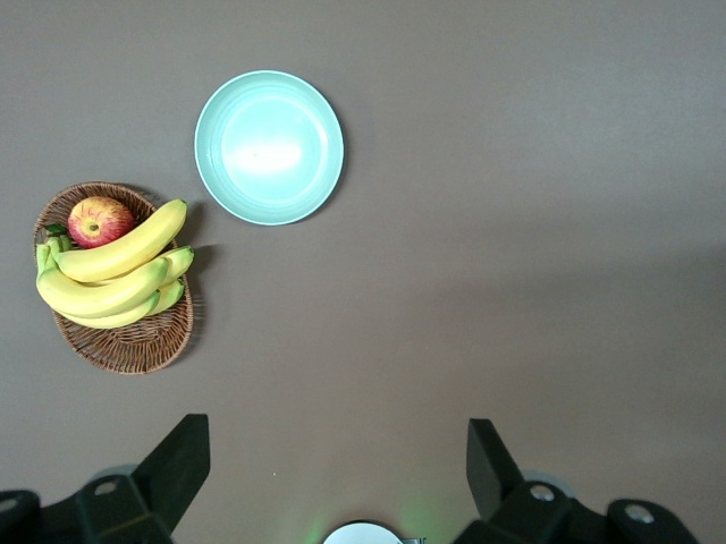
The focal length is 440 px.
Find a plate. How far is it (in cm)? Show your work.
Position in the image: (268, 136)
Edges: (269, 70), (269, 224)
Span in pixels = 224 - 70 = 154 px
Real span: about 19.9 cm
Depth = focal length * real span / span in pixels = 440 * 19.9 / 154 = 56.9 cm
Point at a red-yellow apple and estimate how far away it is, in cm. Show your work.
Position in the image: (99, 220)
Edges: (69, 234), (125, 206)
Span in pixels = sqrt((125 - 69)^2 + (234 - 206)^2) = 63 px
Real span: about 7.7 cm
Depth = focal length * real span / span in pixels = 440 * 7.7 / 63 = 53.8 cm
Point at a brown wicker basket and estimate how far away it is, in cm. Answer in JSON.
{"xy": [144, 346], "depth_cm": 65.8}
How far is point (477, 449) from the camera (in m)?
0.136
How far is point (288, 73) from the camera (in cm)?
58.3
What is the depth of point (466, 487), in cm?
70.5
